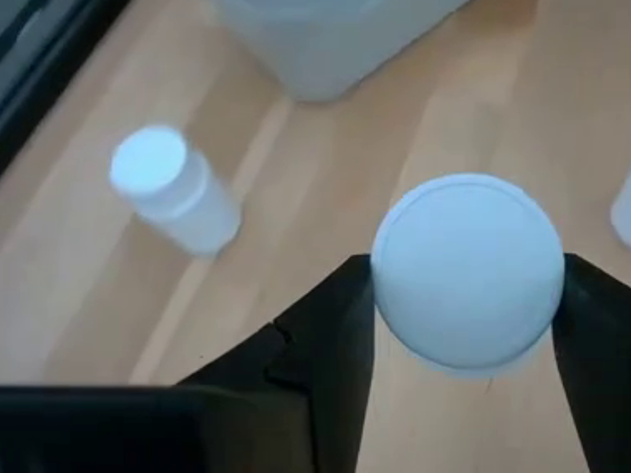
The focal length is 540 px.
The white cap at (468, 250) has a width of 0.034 meters.
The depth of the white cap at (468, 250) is 0.096 meters.
